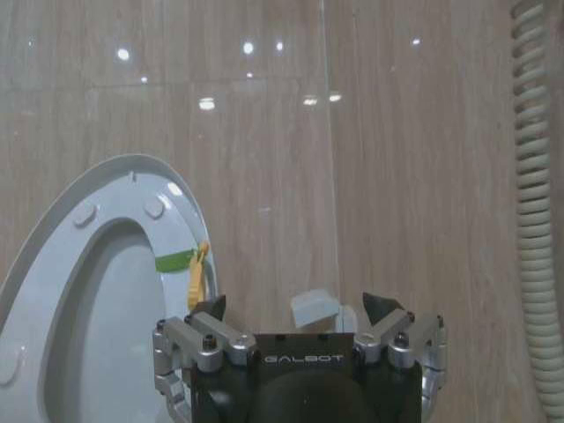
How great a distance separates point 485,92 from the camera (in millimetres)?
327

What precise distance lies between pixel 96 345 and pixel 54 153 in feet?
1.723

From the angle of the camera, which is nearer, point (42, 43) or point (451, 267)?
point (451, 267)

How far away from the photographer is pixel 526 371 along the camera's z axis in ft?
0.938

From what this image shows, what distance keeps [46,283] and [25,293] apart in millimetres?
32

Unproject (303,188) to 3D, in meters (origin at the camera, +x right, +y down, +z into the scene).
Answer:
(0.064, -0.060, 0.853)

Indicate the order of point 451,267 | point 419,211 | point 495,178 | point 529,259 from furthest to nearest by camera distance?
point 419,211, point 451,267, point 495,178, point 529,259

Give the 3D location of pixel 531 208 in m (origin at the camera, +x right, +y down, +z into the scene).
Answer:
(0.242, -0.005, 0.271)

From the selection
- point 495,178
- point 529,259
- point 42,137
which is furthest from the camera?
point 42,137

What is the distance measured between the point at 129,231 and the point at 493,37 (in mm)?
614

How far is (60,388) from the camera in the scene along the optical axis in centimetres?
47.1

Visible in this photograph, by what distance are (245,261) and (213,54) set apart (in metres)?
0.481

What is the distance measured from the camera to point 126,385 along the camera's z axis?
0.512 m

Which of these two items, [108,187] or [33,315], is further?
[108,187]

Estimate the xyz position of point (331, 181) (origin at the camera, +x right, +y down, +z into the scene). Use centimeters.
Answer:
(15.0, -7.7, 86.1)

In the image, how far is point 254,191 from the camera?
0.843m

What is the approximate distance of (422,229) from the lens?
0.471 metres

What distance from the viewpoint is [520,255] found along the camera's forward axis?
0.287m

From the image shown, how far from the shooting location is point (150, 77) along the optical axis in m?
0.849

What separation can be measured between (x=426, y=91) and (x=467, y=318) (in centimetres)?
25.8

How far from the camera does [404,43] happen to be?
0.505 m

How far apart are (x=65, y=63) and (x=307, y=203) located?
2.505ft

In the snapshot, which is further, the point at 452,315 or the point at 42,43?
the point at 42,43
